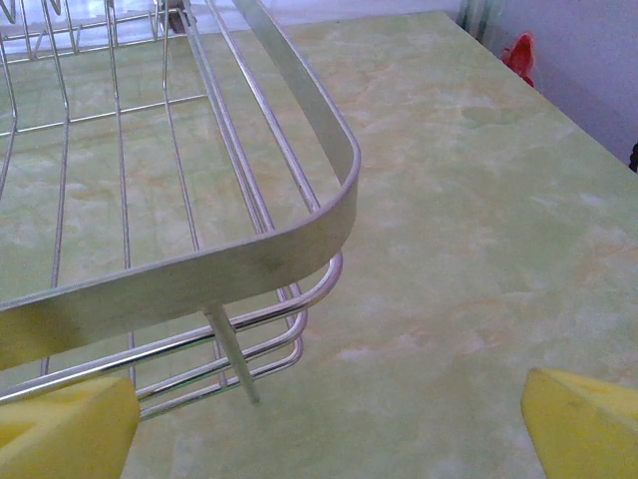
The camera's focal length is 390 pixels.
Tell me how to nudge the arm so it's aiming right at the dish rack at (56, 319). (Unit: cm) Left 4.2 cm, then up 3.7 cm.
